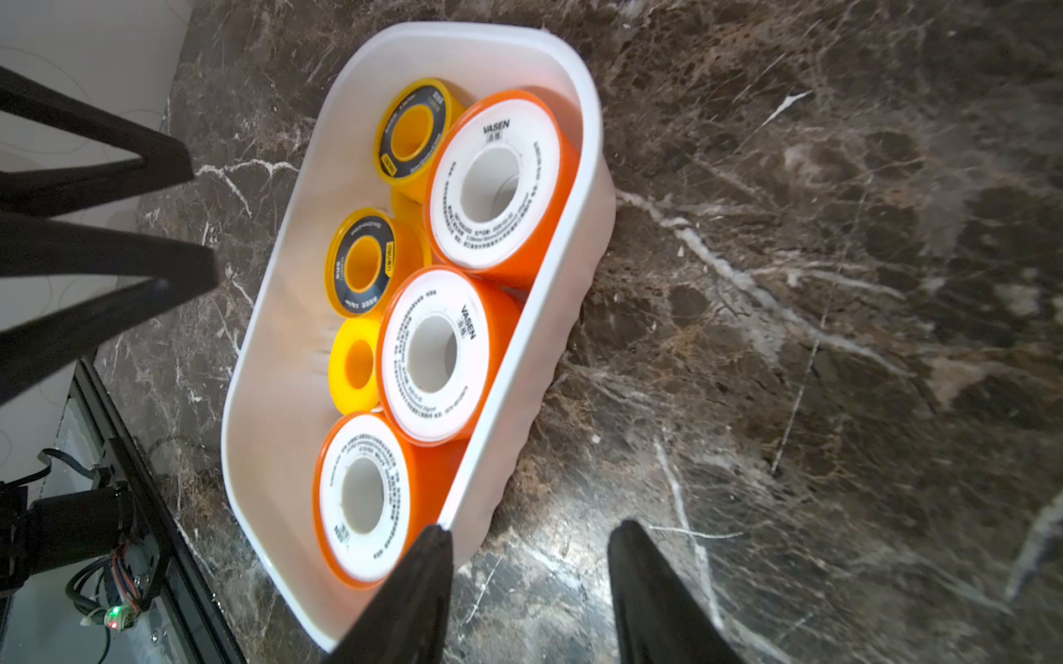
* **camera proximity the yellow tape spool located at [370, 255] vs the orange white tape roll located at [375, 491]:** orange white tape roll
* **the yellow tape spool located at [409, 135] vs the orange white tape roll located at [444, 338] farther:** yellow tape spool
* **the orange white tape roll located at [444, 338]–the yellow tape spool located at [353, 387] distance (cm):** 8.9
